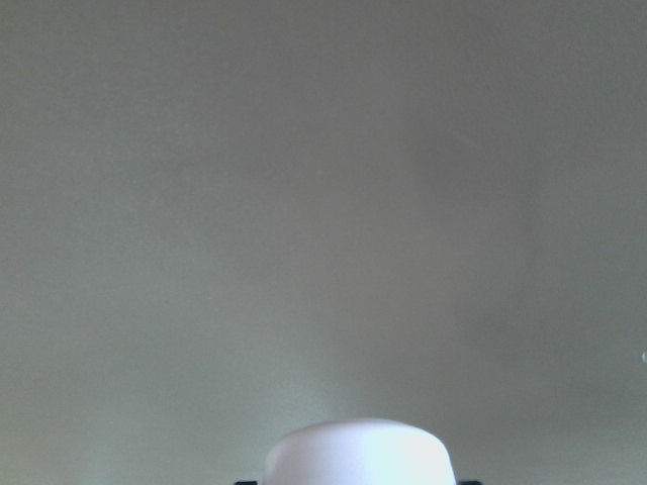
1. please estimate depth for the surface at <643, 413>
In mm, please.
297 mm
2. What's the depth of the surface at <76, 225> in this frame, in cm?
17.2 cm
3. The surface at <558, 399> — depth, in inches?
11.2 in
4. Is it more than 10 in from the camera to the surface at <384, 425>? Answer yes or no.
no
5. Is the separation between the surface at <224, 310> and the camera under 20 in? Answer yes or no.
yes
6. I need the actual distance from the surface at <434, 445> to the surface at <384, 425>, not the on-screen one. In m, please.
0.017 m
